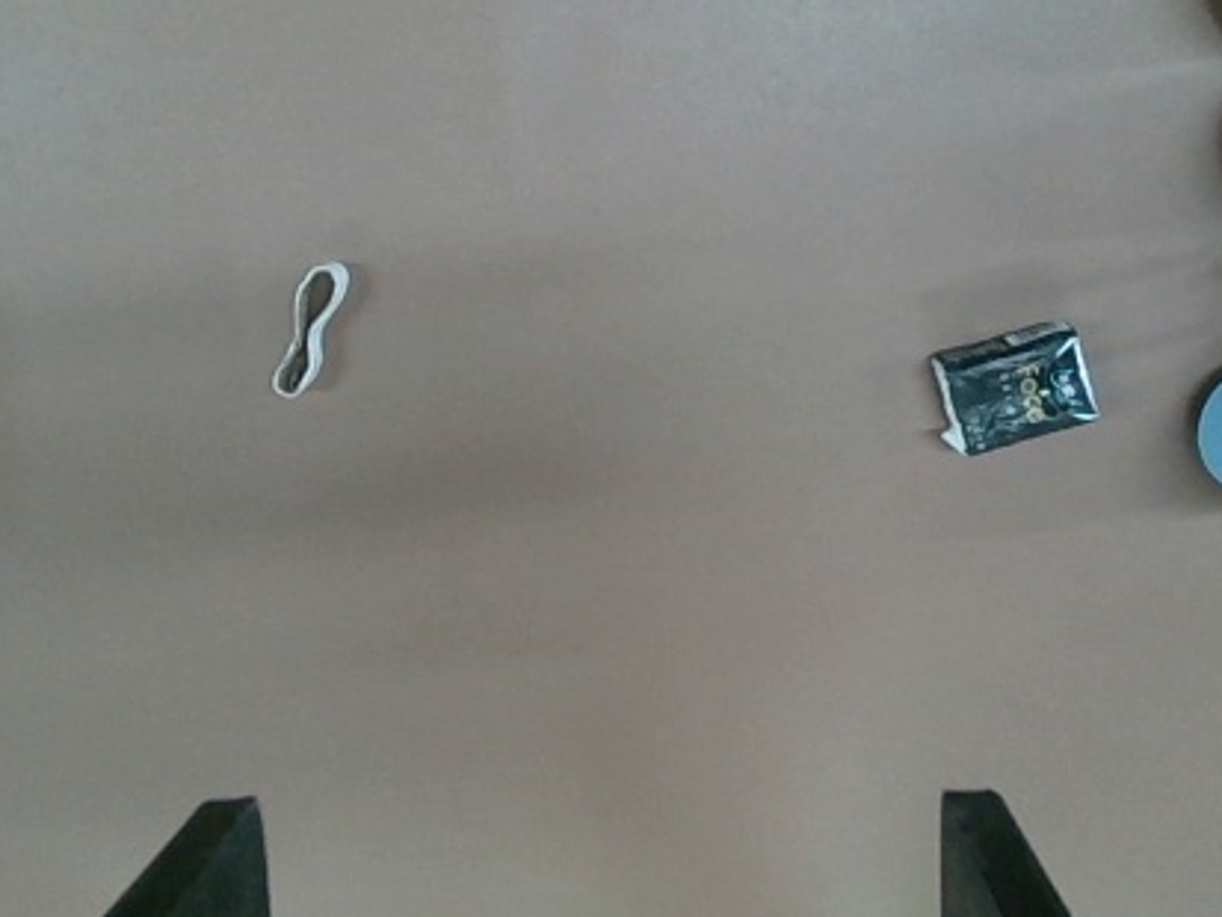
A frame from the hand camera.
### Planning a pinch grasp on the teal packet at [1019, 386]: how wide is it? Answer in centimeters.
7.5

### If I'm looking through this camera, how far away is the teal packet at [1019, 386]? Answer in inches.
23.6

